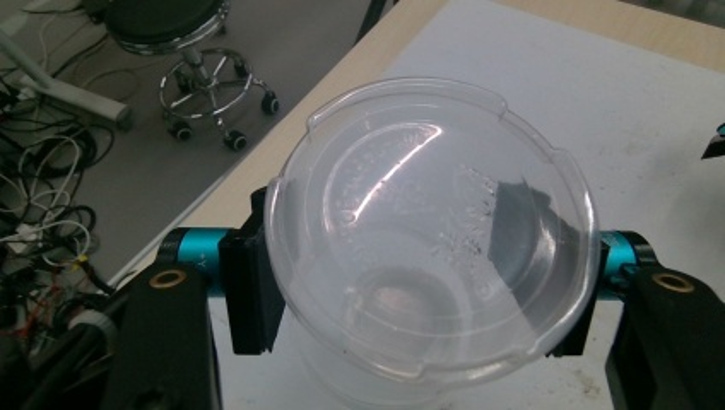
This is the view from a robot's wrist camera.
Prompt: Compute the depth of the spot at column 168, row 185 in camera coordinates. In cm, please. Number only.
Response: 124.2

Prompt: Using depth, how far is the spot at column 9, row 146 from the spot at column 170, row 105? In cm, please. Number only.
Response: 53.3

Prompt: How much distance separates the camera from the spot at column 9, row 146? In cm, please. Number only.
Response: 123.1

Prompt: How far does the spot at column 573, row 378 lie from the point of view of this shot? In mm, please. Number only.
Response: 292

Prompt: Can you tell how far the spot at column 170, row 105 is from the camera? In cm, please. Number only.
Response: 128.7

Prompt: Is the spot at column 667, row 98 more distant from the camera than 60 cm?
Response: no

